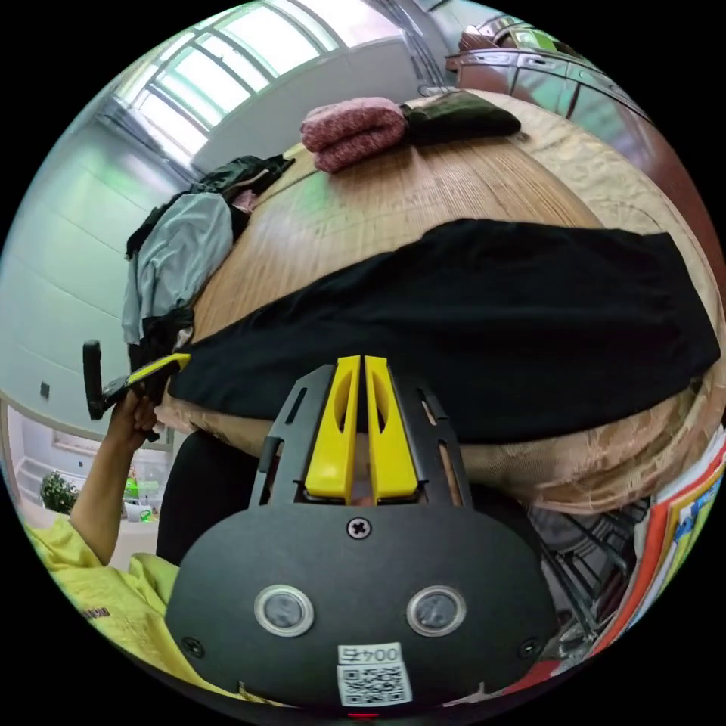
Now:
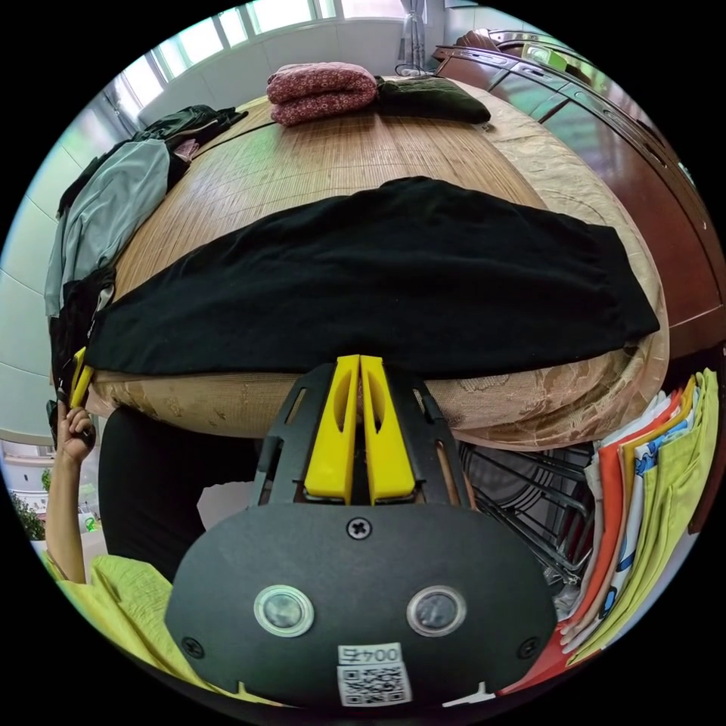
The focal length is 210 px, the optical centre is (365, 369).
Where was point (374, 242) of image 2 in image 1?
[419, 299]
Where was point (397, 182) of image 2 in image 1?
[437, 229]
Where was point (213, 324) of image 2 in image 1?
[278, 378]
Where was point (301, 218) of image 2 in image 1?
[350, 279]
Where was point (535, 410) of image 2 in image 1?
[589, 469]
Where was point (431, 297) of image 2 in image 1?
[475, 358]
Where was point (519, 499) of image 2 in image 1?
[578, 545]
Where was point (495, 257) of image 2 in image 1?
[546, 300]
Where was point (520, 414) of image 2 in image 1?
[573, 474]
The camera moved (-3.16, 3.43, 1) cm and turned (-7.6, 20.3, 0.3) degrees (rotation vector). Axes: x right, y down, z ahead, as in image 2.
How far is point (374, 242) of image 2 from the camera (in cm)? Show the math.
Match in image 1: (419, 299)
Lens distortion: too large to triangulate
Depth by eye ≈ 21.9 cm
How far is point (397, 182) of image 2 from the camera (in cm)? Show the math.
Match in image 1: (437, 229)
Lens distortion: too large to triangulate
Depth by eye ≈ 22.2 cm
